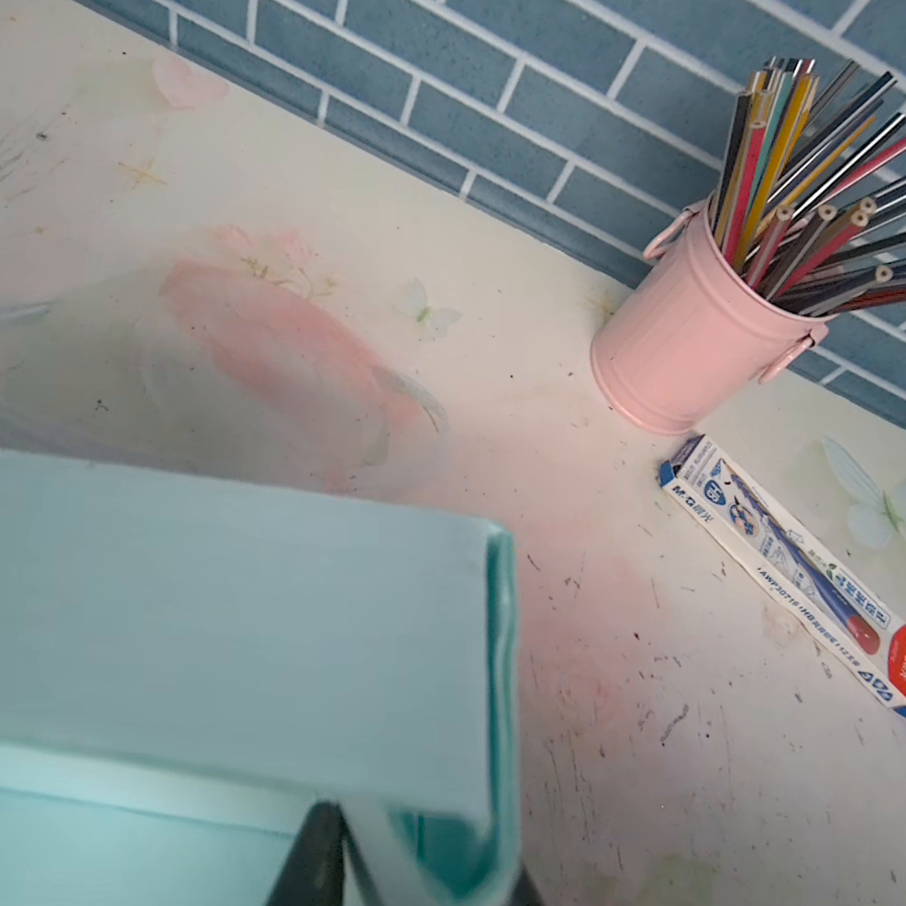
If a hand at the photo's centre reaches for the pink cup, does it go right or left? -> right
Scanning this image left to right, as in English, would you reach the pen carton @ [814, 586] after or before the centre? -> after
